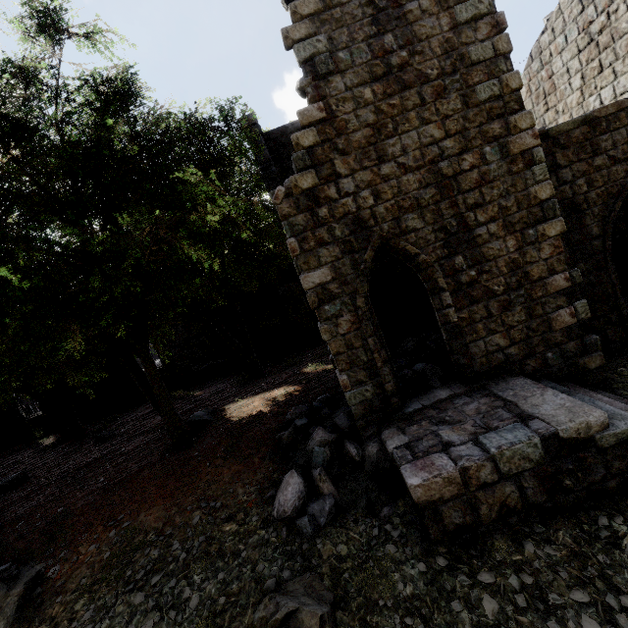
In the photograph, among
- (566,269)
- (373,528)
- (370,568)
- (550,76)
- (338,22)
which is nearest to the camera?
(370,568)

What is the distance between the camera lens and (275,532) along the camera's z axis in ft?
20.9

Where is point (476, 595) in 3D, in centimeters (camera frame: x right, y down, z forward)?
(236, 409, 457)

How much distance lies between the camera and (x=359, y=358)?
736cm

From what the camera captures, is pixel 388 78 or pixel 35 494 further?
pixel 35 494

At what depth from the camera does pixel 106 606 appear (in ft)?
19.3

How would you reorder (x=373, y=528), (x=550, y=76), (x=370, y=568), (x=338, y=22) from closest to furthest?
(x=370, y=568) → (x=373, y=528) → (x=338, y=22) → (x=550, y=76)

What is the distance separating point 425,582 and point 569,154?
10.2 metres

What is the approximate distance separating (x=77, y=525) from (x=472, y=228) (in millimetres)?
12071

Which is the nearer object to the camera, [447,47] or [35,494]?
[447,47]

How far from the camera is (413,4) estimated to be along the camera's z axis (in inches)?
264

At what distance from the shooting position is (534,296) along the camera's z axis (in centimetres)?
734

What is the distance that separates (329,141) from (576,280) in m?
6.48

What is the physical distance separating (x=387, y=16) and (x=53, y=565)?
14056 mm

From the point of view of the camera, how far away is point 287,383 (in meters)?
13.6

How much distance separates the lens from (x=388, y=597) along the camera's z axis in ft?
15.9

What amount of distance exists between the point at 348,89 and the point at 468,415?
740 centimetres

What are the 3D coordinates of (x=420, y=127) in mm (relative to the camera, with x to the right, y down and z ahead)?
(2351, -4128, 6934)

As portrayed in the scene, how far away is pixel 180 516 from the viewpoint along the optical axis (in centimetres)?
735

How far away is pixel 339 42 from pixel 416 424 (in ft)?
27.6

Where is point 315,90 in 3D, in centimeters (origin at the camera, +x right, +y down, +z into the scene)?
(3, -484, 681)

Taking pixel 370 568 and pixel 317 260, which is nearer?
pixel 370 568

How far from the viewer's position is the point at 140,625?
542 centimetres
